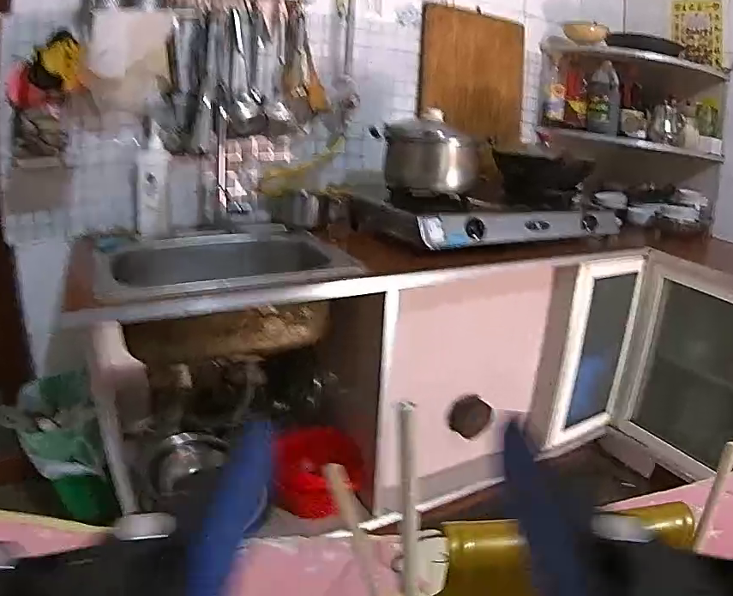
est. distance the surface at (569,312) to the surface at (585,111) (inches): 34.5
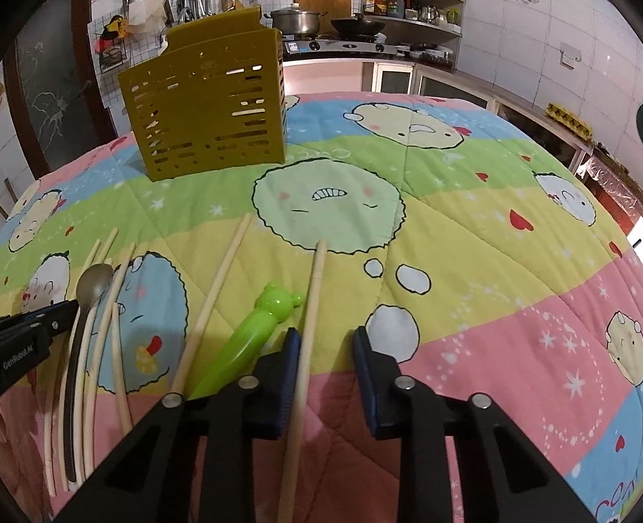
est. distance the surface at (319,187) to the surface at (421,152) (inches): 5.0
